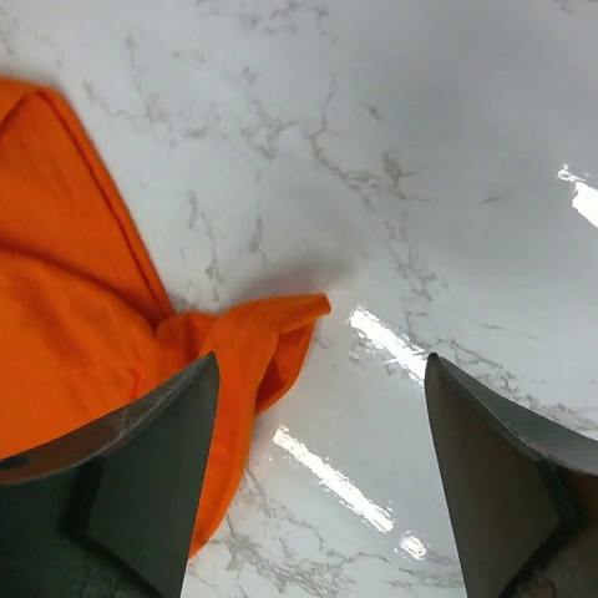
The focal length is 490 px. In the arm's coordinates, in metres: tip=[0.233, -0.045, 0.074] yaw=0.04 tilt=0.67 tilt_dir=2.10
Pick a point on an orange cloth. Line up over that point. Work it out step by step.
Orange cloth: at (56, 327)
Going straight down, the gripper lands at: (374, 309)
Error right in the image ≈ -0.173 m
Error up in the image ≈ -0.025 m
Image right, in the arm's axes = (cos(yaw), sin(yaw)) = (cos(0.04), sin(0.04)) = (0.999, 0.040)
Image up, in the arm's axes = (-sin(yaw), cos(yaw)) = (-0.040, 0.999)
Move = error right × image right + error up × image up = -0.173 × (0.999, 0.040) + (-0.025) × (-0.040, 0.999) = (-0.172, -0.032) m
New position = tip + move = (0.233, -0.045) + (-0.172, -0.032) = (0.061, -0.077) m
Distance to move = √((-0.172)² + (-0.032)²) = 0.175 m
Lined up before the move (within 0.02 m)? 0.175 ≥ 0.02, so no
